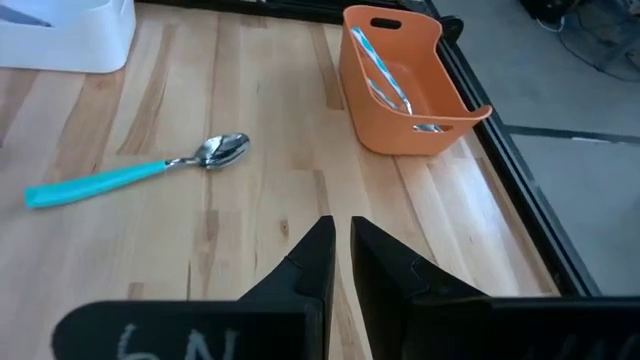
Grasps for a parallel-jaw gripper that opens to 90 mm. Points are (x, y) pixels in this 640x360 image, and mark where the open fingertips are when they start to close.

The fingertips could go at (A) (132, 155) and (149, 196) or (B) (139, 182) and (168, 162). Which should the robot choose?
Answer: A

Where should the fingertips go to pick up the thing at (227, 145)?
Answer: [[150, 159], [158, 186]]

